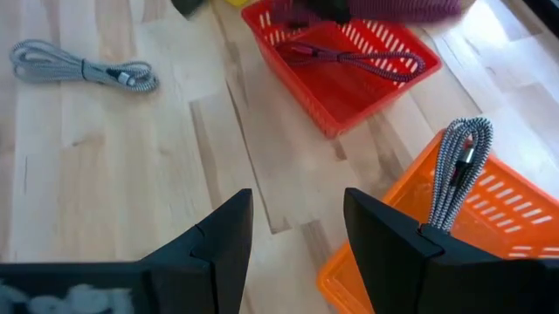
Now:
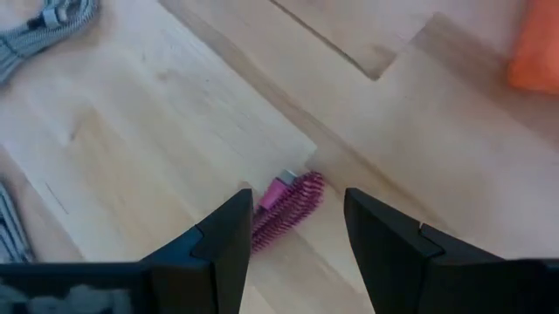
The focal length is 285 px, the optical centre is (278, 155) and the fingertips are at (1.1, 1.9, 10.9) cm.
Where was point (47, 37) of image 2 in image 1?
[111, 82]
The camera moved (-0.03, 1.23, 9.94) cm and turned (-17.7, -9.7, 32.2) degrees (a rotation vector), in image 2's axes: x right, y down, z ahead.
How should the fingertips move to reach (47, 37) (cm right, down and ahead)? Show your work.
In image 1: (111, 82)
Lens distortion: small
Without the rotation = (111, 82) rotated by (17.7, 9.7, -32.2) degrees = (123, 86)
Disparity in x = 123 - 47 = 76 px
Pixels from centre = 123 - 278 = -155 px
Depth = (focal length * move right - pixels from centre * move ahead) / disparity = (285 * (-0.03) - (-155) * 9.94) / 76 = (-8.55 - (-1540.7)) / 76 = 1532.15 / 76 = 20.2 cm
Right of the camera ≈ -16.6 cm
Down from the camera ≈ -8.4 cm
From the fingertips = (right, down, depth) - fingertips = (-16.6, -8.4, 20.2) - (1.1, 1.9, 10.9) = (-17.7, -10.3, 9.3) cm
Between the fingers? no
